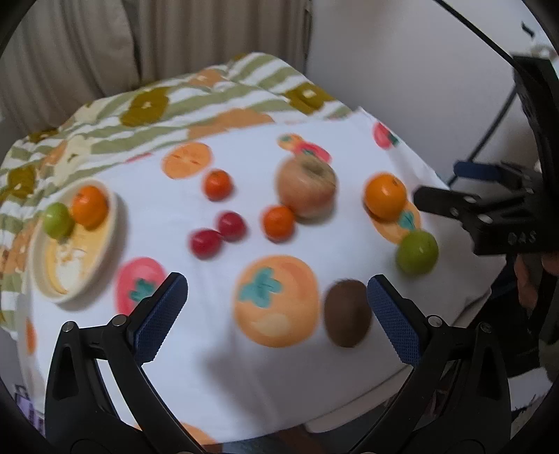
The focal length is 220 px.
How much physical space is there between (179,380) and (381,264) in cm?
25.1

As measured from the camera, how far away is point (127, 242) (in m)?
0.22

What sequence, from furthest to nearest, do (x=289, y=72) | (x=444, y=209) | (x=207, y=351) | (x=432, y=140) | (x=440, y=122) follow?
(x=289, y=72) → (x=432, y=140) → (x=440, y=122) → (x=207, y=351) → (x=444, y=209)

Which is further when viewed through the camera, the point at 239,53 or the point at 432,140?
the point at 239,53

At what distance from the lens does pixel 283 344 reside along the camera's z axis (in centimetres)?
17.4

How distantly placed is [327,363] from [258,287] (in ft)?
0.34

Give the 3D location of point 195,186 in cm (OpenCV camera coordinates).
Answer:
(-11.3, -3.7, 27.6)

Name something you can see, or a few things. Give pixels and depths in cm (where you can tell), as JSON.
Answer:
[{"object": "cream bowl", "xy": [45, 272]}, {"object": "apple", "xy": [306, 190], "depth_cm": 21.0}, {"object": "brown kiwi", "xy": [347, 313], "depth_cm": 16.2}, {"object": "white fruit-print cloth", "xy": [224, 349], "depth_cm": 16.7}, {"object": "green fruit", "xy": [57, 220]}, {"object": "orange", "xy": [89, 207]}]

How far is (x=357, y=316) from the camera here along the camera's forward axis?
0.16 metres

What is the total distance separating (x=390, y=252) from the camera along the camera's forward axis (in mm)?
236

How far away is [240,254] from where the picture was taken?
8.92 inches

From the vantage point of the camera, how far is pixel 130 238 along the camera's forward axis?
22.5cm

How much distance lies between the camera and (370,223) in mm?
259

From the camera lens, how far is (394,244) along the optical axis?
0.791ft

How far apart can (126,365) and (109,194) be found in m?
0.27

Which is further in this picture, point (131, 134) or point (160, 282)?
point (131, 134)

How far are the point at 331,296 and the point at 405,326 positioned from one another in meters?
0.11

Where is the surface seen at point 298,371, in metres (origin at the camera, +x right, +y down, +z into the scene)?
(0.019, 0.145, 0.159)
